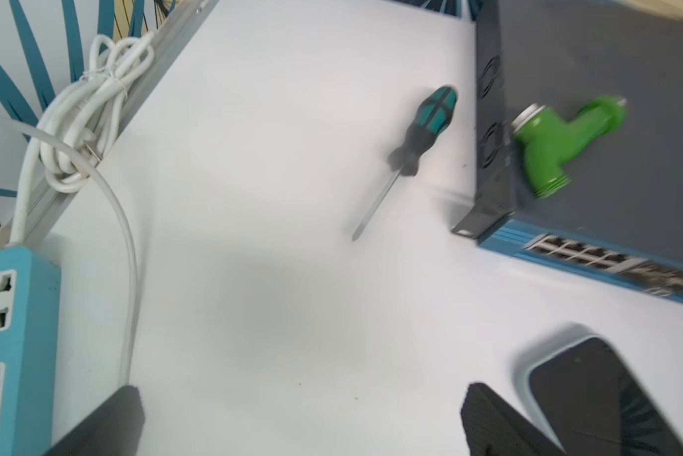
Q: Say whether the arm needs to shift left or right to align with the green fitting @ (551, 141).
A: right
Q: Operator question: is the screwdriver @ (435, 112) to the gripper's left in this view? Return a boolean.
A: False
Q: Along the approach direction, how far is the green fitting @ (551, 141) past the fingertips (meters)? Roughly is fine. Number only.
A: 0.16
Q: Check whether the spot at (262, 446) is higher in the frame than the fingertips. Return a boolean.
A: False
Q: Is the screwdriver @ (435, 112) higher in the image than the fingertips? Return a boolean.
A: True
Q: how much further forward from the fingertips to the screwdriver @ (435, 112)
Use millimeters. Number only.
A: 221
